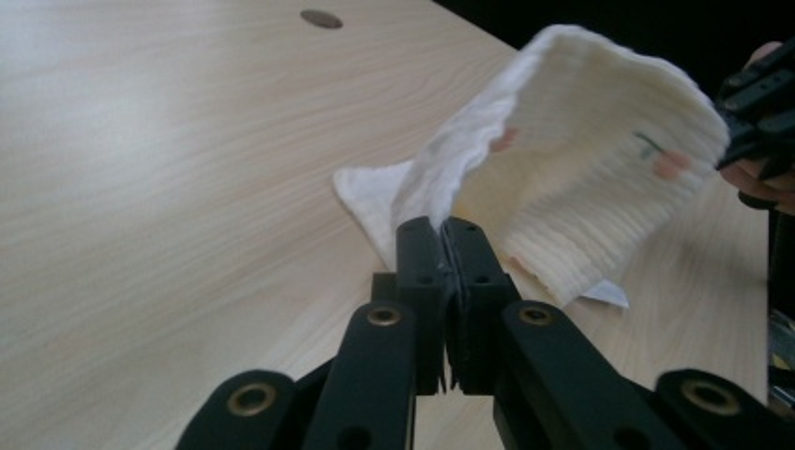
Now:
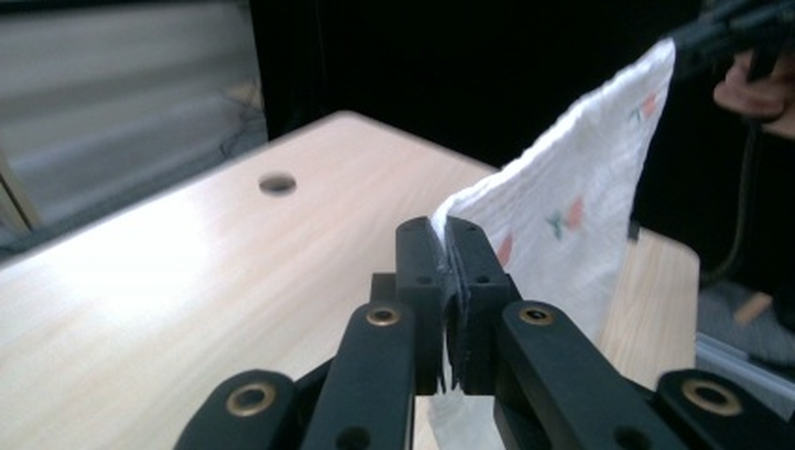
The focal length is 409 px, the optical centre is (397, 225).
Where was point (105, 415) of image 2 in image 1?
[88, 167]
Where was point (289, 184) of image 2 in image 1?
[334, 25]
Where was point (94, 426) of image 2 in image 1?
[72, 174]
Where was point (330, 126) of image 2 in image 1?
out of view
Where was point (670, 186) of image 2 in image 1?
hidden
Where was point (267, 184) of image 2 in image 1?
[309, 15]
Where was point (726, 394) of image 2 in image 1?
on the gripper
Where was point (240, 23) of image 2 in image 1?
out of view
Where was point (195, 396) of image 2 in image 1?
[204, 178]
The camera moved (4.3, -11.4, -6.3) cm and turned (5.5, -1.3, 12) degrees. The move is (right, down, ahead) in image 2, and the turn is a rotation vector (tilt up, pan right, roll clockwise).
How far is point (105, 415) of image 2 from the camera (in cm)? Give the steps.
Match in image 1: (88, 167)
Lens distortion: small
Without the rotation = (88, 167) rotated by (-5.5, 1.3, -12) degrees = (102, 270)
Shift in y = 270 − 415 = -145 px
Pixels from centre = 270 − 225 = 45 px
Depth = (focal length × move down − pixels from centre × move ahead) / shift = (409 × (-11.4) − 45 × (-6.3)) / (-145) = (-4662.6 − (-283.5)) / (-145) = -4379.1 / (-145) = 30.2 cm
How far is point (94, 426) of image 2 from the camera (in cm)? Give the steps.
Match in image 1: (72, 174)
Lens distortion: small
Without the rotation = (72, 174) rotated by (-5.5, 1.3, -12) degrees = (87, 280)
Shift in y = 280 − 426 = -146 px
Pixels from centre = 280 − 225 = 55 px
Depth = (focal length × move down − pixels from centre × move ahead) / shift = (409 × (-11.4) − 55 × (-6.3)) / (-146) = (-4662.6 − (-346.5)) / (-146) = -4316.1 / (-146) = 29.6 cm
